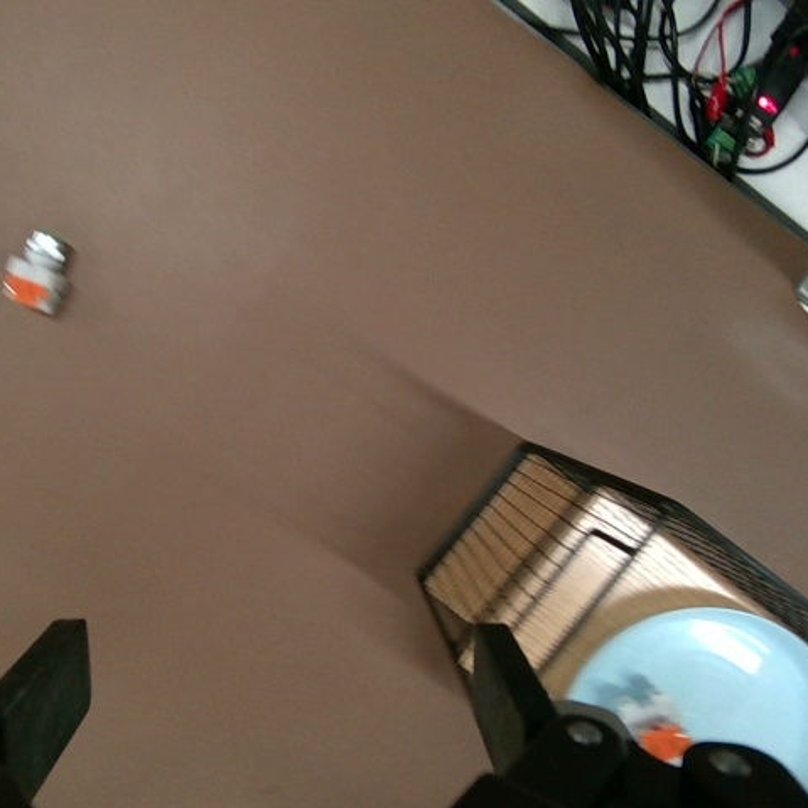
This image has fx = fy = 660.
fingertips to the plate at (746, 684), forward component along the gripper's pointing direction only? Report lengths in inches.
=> 9.6 inches
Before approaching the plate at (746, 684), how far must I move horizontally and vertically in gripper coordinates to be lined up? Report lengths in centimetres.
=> right 28.3 centimetres / down 13.5 centimetres
